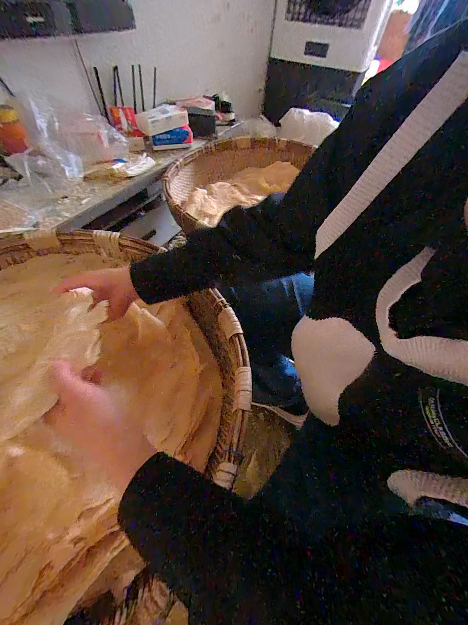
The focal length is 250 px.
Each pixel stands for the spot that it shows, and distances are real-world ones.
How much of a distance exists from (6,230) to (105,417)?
486 mm

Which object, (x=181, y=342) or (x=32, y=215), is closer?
(x=181, y=342)

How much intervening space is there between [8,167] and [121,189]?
0.271 meters

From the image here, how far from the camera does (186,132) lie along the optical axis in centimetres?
85.8

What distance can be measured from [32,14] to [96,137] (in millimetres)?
244

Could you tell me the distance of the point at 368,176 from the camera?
206mm

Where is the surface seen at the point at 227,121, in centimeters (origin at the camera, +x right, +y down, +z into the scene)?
(-3.5, -83.9, 103.8)

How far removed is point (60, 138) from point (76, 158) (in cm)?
6.7

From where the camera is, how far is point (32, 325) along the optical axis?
0.500 meters

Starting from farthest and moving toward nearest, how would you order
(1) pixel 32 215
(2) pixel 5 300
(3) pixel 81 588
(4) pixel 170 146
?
(4) pixel 170 146 → (1) pixel 32 215 → (2) pixel 5 300 → (3) pixel 81 588

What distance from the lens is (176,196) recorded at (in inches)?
34.75

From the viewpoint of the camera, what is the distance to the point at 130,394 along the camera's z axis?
0.448 meters

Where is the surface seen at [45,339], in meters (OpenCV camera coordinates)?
(-0.382, 0.052, 0.493)

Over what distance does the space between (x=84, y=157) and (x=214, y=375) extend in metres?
0.748

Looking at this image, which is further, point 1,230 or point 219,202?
point 219,202

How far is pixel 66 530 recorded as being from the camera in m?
0.317

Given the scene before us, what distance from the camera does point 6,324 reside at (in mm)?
487

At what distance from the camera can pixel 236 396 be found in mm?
377

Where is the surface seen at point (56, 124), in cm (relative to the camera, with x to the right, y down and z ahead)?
(-49.6, -52.1, 64.9)

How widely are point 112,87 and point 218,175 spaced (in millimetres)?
480

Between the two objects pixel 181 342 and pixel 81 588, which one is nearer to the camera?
pixel 81 588

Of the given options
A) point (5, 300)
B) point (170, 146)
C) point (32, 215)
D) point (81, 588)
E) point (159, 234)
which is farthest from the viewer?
point (159, 234)

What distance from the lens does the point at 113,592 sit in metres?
0.299
